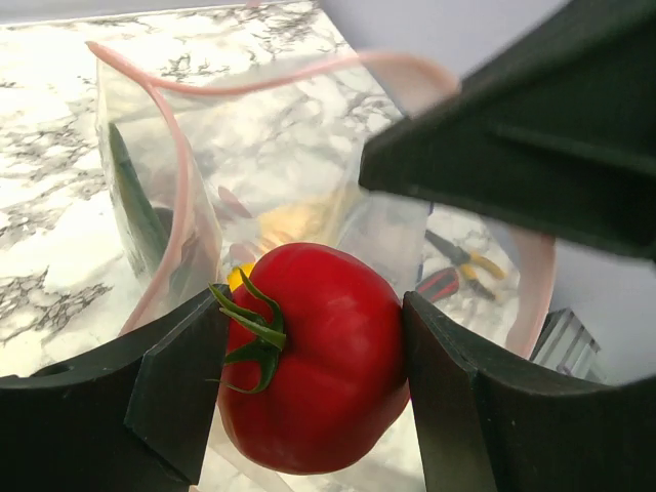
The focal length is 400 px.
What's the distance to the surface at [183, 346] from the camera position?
10.1 cm
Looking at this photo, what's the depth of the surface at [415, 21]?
67.0 cm
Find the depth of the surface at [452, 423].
8.5 cm
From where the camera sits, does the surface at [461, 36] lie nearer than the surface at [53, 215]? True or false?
false
